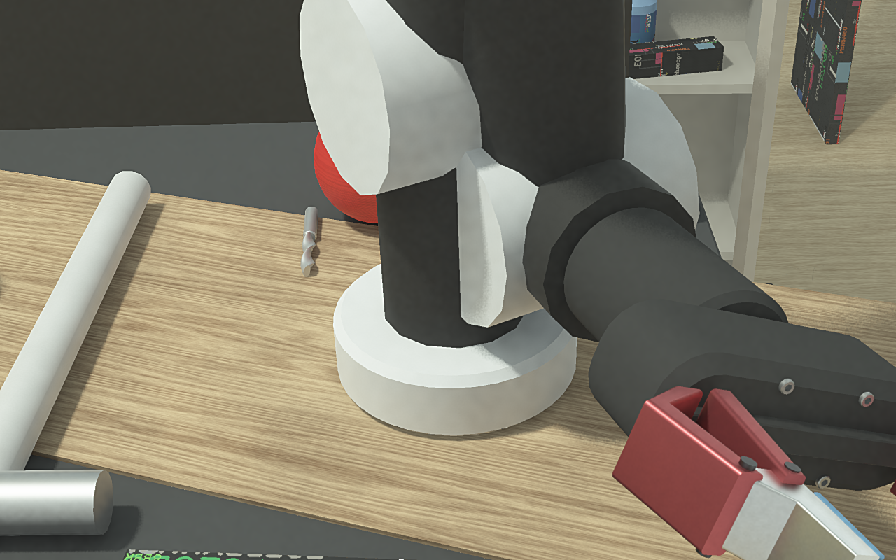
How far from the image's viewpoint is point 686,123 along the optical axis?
1.94 meters

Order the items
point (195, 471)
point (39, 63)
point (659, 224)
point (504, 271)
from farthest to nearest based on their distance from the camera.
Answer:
point (39, 63) > point (195, 471) > point (504, 271) > point (659, 224)

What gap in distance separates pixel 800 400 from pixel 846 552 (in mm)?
89

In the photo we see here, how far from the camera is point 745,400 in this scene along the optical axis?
0.36 m

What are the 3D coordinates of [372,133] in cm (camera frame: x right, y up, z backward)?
(-3.0, 5.8, -47.7)

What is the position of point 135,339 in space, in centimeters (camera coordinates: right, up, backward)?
(-16.3, -3.1, -62.6)

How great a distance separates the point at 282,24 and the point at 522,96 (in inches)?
27.39

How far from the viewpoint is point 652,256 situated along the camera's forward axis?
43.4cm

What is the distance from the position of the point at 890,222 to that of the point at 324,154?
2.08m

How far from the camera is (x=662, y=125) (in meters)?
0.52

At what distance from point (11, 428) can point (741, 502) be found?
1.144 ft

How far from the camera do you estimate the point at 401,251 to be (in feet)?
1.75

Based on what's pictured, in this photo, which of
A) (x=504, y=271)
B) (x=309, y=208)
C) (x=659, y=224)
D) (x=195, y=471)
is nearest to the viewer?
(x=659, y=224)

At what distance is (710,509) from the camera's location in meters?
0.31

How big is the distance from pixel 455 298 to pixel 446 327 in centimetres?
1.7

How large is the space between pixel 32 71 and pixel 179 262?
540mm

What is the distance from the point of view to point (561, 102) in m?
0.46

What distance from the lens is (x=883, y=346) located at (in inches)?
23.63

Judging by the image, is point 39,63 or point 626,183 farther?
point 39,63

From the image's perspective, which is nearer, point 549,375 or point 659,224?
point 659,224

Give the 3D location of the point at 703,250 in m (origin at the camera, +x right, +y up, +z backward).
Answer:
(0.093, 0.011, -0.438)

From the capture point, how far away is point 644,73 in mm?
1748

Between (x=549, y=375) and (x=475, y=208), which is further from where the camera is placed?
(x=549, y=375)
